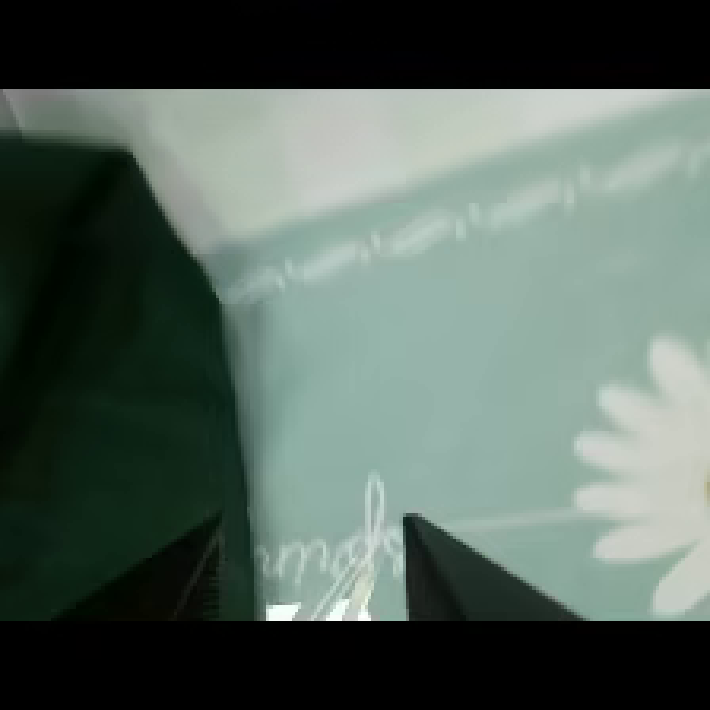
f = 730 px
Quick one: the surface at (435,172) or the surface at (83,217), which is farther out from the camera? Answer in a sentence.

Comparing the surface at (435,172) and the surface at (83,217), the more distant object is the surface at (83,217).

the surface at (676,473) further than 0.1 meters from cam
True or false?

true

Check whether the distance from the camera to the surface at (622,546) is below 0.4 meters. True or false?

true

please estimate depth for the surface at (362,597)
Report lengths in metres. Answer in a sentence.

By my estimate, the surface at (362,597) is 0.326 meters from the camera.

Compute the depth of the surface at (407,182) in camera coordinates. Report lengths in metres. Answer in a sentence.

The distance between the camera and the surface at (407,182) comes out to 0.260 meters.

